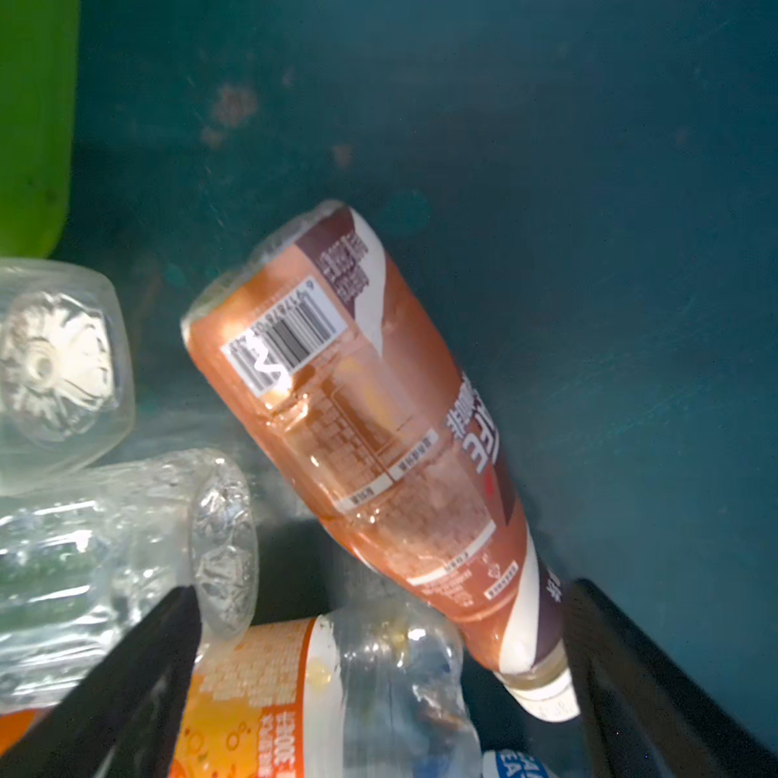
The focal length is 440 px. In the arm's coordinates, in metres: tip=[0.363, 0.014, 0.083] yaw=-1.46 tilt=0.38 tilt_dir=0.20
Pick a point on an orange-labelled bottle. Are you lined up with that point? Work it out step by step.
Orange-labelled bottle: pixel (281, 701)
Going straight down, the gripper lands at: (363, 557)
Error right in the picture ≈ -0.024 m
Error up in the picture ≈ -0.041 m
Picture right, in the arm's axes = (cos(yaw), sin(yaw)) = (cos(-1.46), sin(-1.46)) = (0.111, -0.994)
Picture up, in the arm's axes = (-sin(yaw), cos(yaw)) = (0.994, 0.111)
Move = error right × picture right + error up × picture up = -0.024 × (0.111, -0.994) + (-0.041) × (0.994, 0.111) = (-0.043, 0.019) m
New position = tip + move = (0.363, 0.014) + (-0.043, 0.019) = (0.320, 0.033) m
Distance to move = √((-0.043)² + 0.019²) = 0.047 m
Lined up (within 0.02 m)? 0.047 ≥ 0.02, so no
